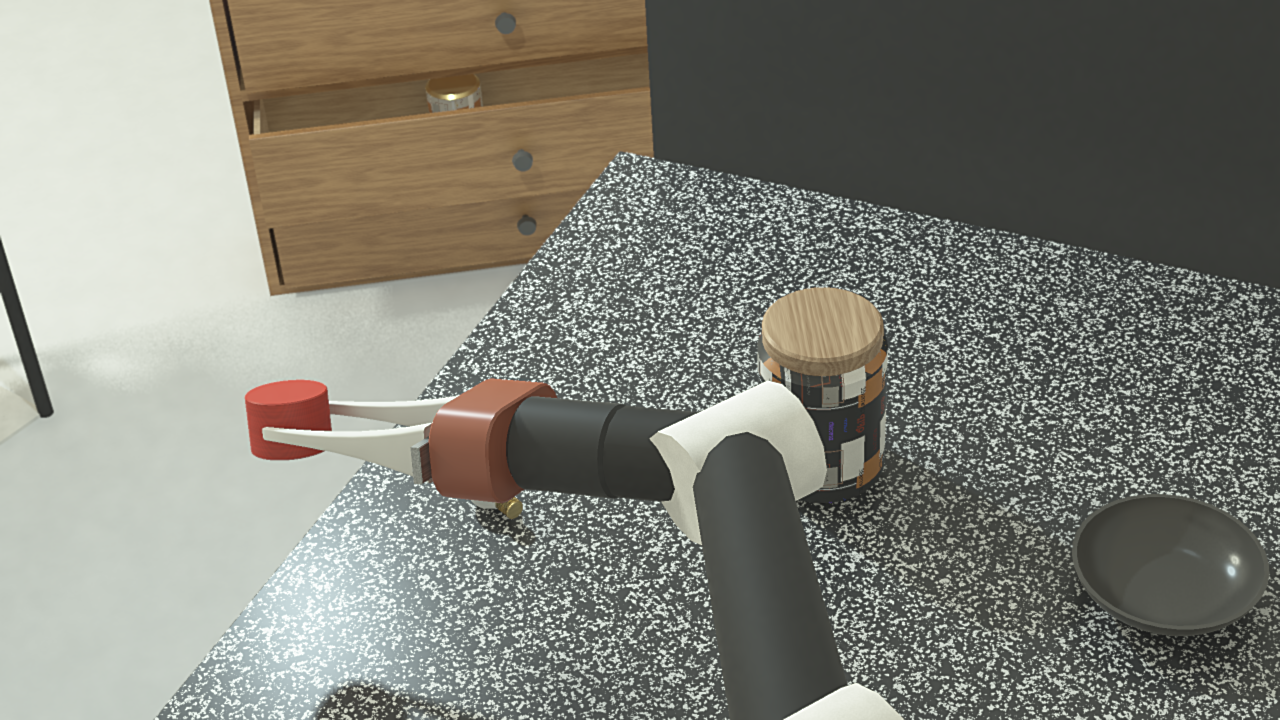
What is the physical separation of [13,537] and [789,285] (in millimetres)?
1336

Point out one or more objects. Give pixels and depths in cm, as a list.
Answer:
- jar (832,380): 129.5 cm
- cylinder (286,413): 122.7 cm

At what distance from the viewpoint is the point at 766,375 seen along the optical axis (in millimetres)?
1318

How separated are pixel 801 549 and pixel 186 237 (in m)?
2.183

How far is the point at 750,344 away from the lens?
1.504m

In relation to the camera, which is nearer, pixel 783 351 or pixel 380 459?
pixel 380 459

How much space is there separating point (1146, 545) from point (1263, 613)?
0.085m

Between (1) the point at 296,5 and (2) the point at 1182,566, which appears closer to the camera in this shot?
(2) the point at 1182,566

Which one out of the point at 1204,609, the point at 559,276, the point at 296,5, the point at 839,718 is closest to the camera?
the point at 839,718

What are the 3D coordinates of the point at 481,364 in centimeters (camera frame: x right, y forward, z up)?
(-11.7, 150.2, -0.3)

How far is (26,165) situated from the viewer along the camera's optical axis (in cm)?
317.9

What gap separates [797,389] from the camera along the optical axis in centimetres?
130.1

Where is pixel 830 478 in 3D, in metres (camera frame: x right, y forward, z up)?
(0.126, 1.344, -0.078)

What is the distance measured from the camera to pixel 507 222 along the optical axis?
2844 millimetres

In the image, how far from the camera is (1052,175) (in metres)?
1.654

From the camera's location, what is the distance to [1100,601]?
4.078 ft

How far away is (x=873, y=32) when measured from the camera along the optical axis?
164.4 cm

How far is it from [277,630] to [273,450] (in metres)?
0.136
